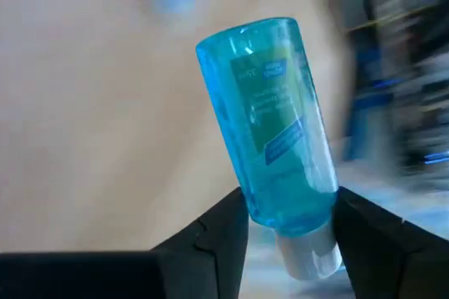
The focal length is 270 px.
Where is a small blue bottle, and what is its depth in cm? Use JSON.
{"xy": [268, 124], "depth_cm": 8.3}
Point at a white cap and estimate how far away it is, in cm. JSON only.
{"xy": [310, 252], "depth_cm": 9.4}
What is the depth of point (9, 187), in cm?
12.8
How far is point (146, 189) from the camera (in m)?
0.188
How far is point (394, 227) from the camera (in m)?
0.069
